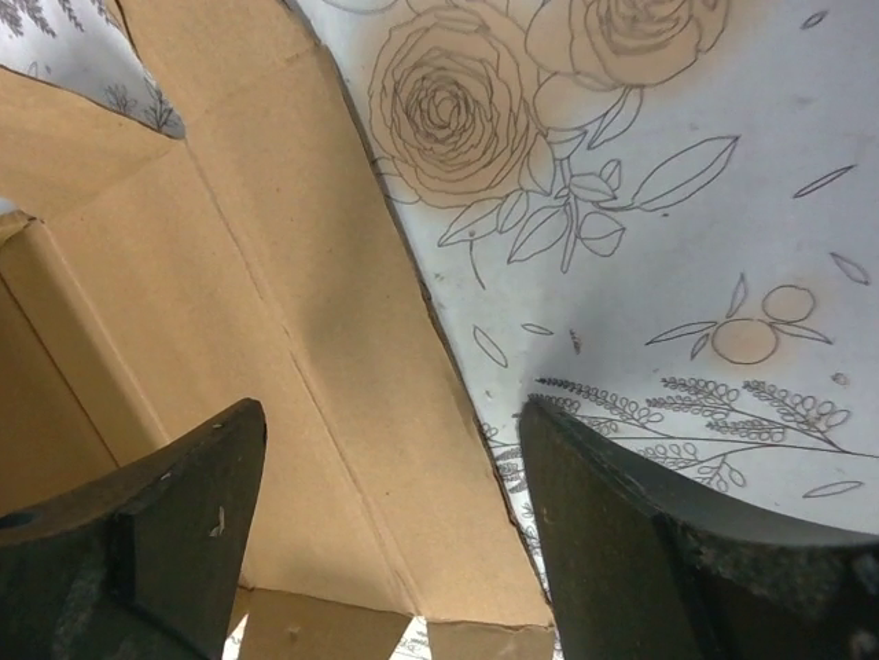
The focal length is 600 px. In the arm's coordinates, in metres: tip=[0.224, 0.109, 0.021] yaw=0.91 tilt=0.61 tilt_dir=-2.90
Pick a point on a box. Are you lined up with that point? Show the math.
Box: at (206, 281)
Spot straight below the gripper: (424, 375)
Gap right in the picture ~ -0.075 m
Gap up in the picture ~ 0.014 m
Picture right, in the arm's axes = (cos(yaw), sin(yaw)) = (cos(0.91), sin(0.91)) = (0.614, 0.790)
Picture up, in the arm's axes = (-sin(yaw), cos(yaw)) = (-0.790, 0.614)
Move = gap right * picture right + gap up * picture up = -0.075 * (0.614, 0.790) + 0.014 * (-0.790, 0.614) = (-0.057, -0.051) m
New position = tip + move = (0.224, 0.109) + (-0.057, -0.051) = (0.167, 0.058) m
Length of the move = sqrt((-0.057)**2 + (-0.051)**2) = 0.076 m
Lined up (within 0.02 m)? 0.076 >= 0.02, so no
